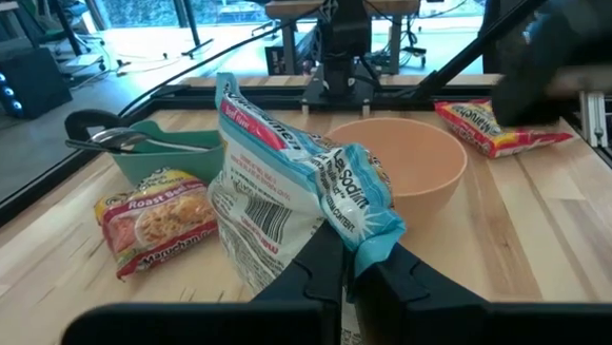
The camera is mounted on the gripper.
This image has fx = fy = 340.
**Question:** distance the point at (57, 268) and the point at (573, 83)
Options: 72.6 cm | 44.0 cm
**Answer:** 44.0 cm

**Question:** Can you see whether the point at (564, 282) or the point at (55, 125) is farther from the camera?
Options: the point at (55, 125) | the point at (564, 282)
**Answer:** the point at (55, 125)

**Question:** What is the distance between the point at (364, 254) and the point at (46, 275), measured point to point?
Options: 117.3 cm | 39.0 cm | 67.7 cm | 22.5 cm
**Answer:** 39.0 cm

